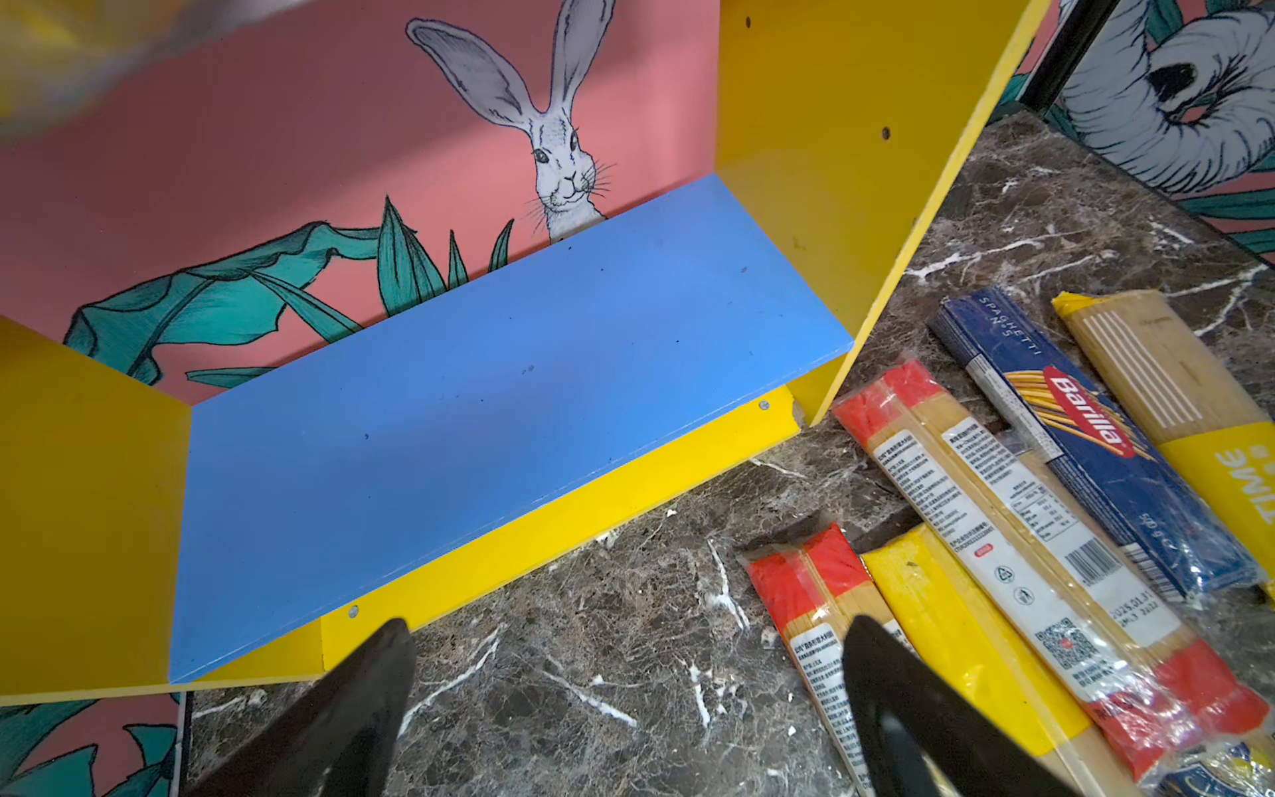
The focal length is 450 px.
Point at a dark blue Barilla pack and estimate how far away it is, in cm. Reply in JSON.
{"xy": [1100, 455], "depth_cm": 35.1}
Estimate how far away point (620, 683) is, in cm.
36.5
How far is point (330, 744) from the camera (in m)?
0.069
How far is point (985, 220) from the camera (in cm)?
52.3
